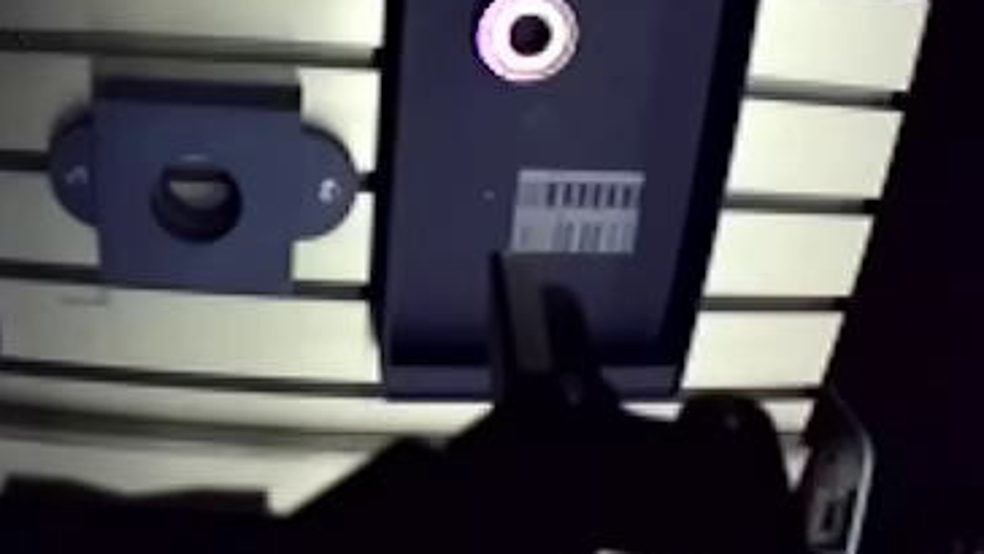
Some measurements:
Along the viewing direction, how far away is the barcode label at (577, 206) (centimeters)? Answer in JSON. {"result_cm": 40.5}
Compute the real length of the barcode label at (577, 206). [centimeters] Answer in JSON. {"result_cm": 4.9}
